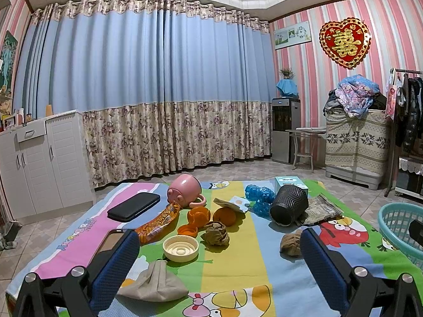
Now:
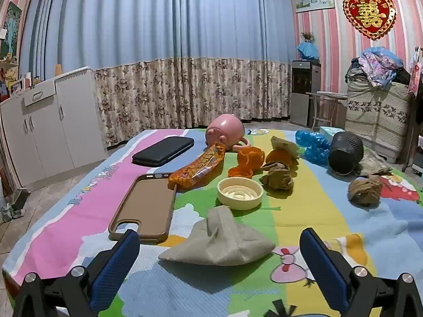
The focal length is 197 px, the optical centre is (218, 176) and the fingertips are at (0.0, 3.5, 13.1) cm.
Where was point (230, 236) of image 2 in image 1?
[154, 283]
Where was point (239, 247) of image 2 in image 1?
[158, 290]
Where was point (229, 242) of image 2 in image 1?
[153, 286]
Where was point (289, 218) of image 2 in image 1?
[216, 270]
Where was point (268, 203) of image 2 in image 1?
[204, 257]
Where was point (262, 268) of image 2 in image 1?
[178, 306]
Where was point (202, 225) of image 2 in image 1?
[145, 273]
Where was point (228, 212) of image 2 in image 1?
[162, 265]
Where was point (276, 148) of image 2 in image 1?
[222, 207]
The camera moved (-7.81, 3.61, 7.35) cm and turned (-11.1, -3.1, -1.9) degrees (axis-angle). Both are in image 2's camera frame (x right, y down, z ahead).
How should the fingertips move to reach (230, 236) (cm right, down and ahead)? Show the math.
Same point in image 1: (154, 283)
Lens distortion: too large to triangulate
Depth ≈ 15.4 cm
Right of the camera ≈ 0.9 cm
Down from the camera ≈ 4.9 cm
From the fingertips = (right, down, depth) - fingertips = (0.9, 4.9, 15.4) - (0.0, 3.5, 13.1) = (0.9, 1.4, 2.3) cm
Would the fingertips close on that exact spot? no
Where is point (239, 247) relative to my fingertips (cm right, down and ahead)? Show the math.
Same point in image 1: (158, 290)
Lens distortion: too large to triangulate
Depth ≈ 14.3 cm
Right of the camera ≈ 1.6 cm
Down from the camera ≈ 5.5 cm
From the fingertips = (right, down, depth) - fingertips = (1.6, 5.5, 14.3) - (0.0, 3.5, 13.1) = (1.6, 2.0, 1.2) cm
Would the fingertips close on that exact spot? no
